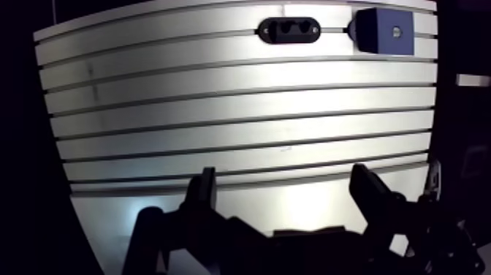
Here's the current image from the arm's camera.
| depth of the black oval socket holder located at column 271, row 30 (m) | 0.421 |
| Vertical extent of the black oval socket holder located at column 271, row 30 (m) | 0.023 |
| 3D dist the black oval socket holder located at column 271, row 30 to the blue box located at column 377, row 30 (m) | 0.170 |
